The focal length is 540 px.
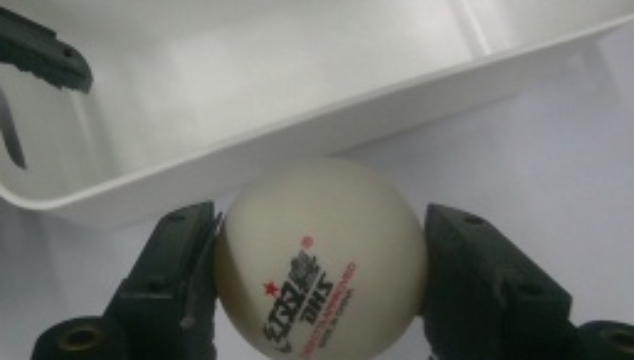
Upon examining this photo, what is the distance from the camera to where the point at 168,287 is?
73 millimetres

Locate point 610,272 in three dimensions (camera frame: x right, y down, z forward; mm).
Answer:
(162, 52, 310)

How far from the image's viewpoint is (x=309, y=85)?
30.4 cm

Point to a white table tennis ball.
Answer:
[321,262]

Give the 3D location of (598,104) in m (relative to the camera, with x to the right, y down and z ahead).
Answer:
(0.163, -0.043, 0.334)

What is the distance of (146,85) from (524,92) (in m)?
0.216

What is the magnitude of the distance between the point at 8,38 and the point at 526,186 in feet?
0.874

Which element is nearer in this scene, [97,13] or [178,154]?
[97,13]

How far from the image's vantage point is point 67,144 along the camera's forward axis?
0.266 metres

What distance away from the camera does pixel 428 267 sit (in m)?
0.096

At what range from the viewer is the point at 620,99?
337 millimetres

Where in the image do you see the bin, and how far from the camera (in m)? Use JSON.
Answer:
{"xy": [297, 45], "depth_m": 0.308}

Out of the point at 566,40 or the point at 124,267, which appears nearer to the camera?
the point at 566,40

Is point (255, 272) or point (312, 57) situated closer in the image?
point (255, 272)

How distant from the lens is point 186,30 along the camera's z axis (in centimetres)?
28.9

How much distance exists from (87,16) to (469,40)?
0.210 metres

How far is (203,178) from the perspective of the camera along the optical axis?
227mm

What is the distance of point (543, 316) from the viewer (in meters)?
0.072

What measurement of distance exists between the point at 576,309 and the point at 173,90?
0.250 metres
